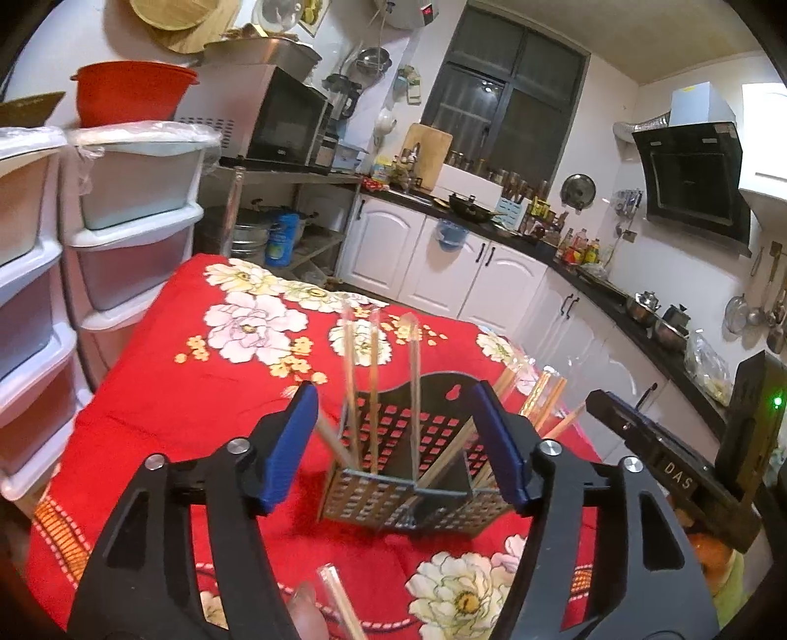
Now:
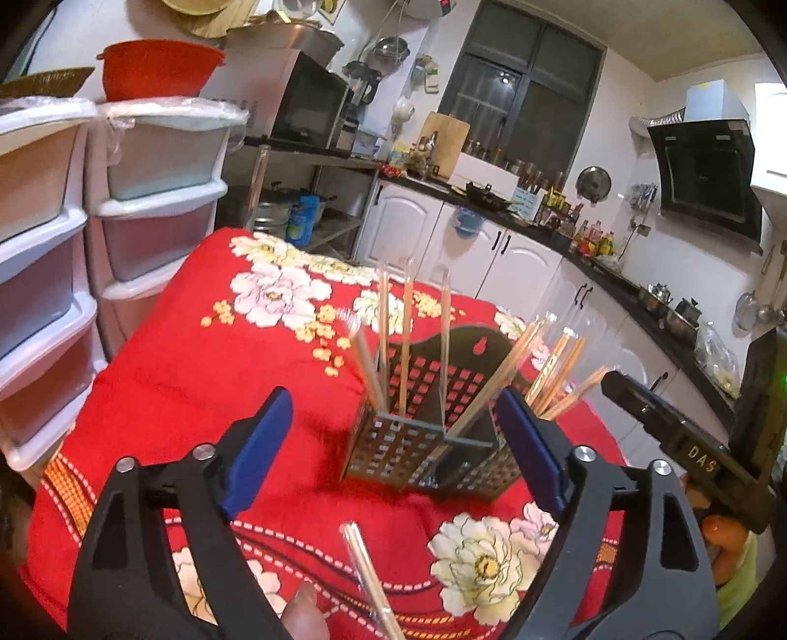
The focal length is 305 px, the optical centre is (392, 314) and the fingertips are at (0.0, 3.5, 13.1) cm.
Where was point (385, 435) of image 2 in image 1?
[356, 487]
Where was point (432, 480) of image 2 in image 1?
[409, 521]
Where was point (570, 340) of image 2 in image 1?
[551, 378]
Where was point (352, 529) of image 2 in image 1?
[329, 571]
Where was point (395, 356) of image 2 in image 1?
[365, 405]
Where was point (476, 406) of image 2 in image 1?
[452, 450]
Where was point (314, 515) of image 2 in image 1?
[291, 559]
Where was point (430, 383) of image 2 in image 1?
[403, 429]
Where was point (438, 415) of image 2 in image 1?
[410, 465]
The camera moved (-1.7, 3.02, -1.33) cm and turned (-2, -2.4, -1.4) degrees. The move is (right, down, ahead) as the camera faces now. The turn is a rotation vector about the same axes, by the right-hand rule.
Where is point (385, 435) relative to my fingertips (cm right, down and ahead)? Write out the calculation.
In image 1: (356, 487)
Lens distortion: too large to triangulate
Depth ≈ 21.8 cm
Right of the camera ≈ -0.5 cm
Down from the camera ≈ 9.2 cm
Offset = (right, down, depth) - fingertips = (-0.5, 9.2, 21.8) - (0.0, 3.5, 13.1) = (-0.5, 5.7, 8.7) cm
If I closed now, would that point be between the fingertips? no
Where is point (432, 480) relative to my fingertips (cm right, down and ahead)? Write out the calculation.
In image 1: (409, 521)
Lens distortion: too large to triangulate
Depth ≈ 26.1 cm
Right of the camera ≈ 3.8 cm
Down from the camera ≈ 16.1 cm
Offset = (right, down, depth) - fingertips = (3.8, 16.1, 26.1) - (0.0, 3.5, 13.1) = (3.8, 12.6, 13.0) cm
If I closed now, would that point be between the fingertips? no
